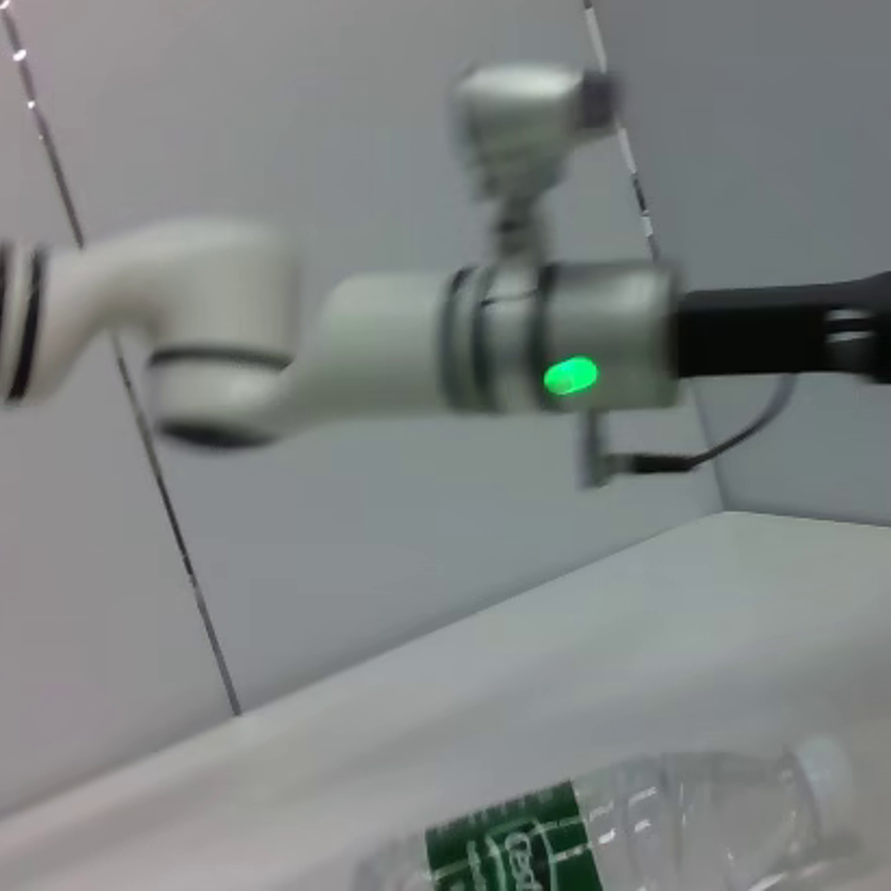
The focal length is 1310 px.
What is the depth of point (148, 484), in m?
0.861
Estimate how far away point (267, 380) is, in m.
0.533
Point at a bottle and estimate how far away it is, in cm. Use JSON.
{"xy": [673, 820], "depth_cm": 44.5}
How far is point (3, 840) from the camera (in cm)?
77.1
